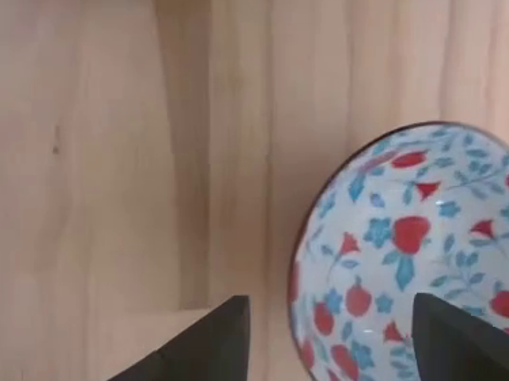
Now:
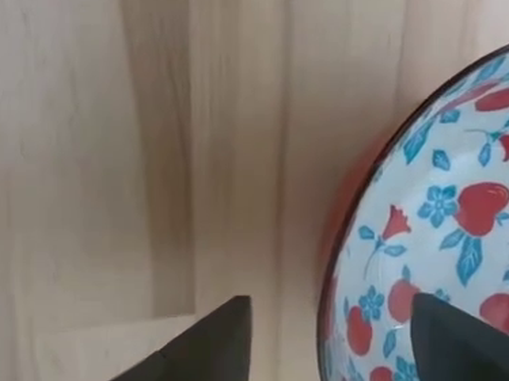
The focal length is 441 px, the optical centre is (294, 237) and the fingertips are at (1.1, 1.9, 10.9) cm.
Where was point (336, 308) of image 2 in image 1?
[306, 298]
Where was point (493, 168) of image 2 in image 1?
[414, 206]
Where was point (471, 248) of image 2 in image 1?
[405, 263]
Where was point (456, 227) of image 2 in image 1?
[393, 248]
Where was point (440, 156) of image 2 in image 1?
[376, 198]
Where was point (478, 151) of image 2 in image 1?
[402, 194]
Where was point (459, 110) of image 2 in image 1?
[382, 167]
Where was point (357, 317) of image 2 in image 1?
[322, 310]
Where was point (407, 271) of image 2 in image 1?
[359, 279]
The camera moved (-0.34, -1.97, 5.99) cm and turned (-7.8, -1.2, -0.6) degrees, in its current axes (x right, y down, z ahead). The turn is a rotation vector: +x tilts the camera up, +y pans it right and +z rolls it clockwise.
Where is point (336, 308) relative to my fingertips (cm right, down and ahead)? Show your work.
In image 1: (306, 298)
Lens distortion: small
With the camera's turn undone = (306, 298) rotated by (7.8, 1.2, 0.6) degrees = (315, 238)
Shift in y = 238 - 308 = -70 px
Pixels from centre = 238 - 237 = 1 px
Depth = (focal length * move down - pixels from centre * move ahead) / shift = (441 * (-1.97) - 1 * 5.99) / (-70) = (-868.77 - 5.99) / (-70) = -874.76 / (-70) = 12.5 cm
Right of the camera = (x - centre x) * depth / focal length = (336 - 294) * 12.5 / 441 = 1.2 cm
Down from the camera = (y - centre y) * depth / focal length = (308 - 237) * 12.5 / 441 = 2.0 cm
Offset = (right, down, depth) - fingertips = (1.2, 2.0, 12.5) - (1.1, 1.9, 10.9) = (0.1, 0.1, 1.6) cm
Would the fingertips close on that exact spot? maybe
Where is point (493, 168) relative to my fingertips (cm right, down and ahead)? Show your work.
In image 1: (414, 206)
Lens distortion: small
With the camera's turn undone = (414, 206) rotated by (7.8, 1.2, 0.6) degrees = (427, 146)
Shift in x = 427 - 493 = -66 px
Pixels from centre = 427 - 294 = 133 px
Depth = (focal length * move right - pixels from centre * move ahead) / shift = (441 * (-0.34) - 133 * 5.99) / (-66) = (-149.94 - 796.67) / (-66) = -946.61 / (-66) = 14.3 cm
Right of the camera = (x - centre x) * depth / focal length = (493 - 294) * 14.3 / 441 = 6.5 cm
Down from the camera = (y - centre y) * depth / focal length = (168 - 237) * 14.3 / 441 = -2.2 cm
Offset = (right, down, depth) - fingertips = (6.5, -2.2, 14.3) - (1.1, 1.9, 10.9) = (5.4, -4.1, 3.4) cm
Would the fingertips close on that exact spot? no
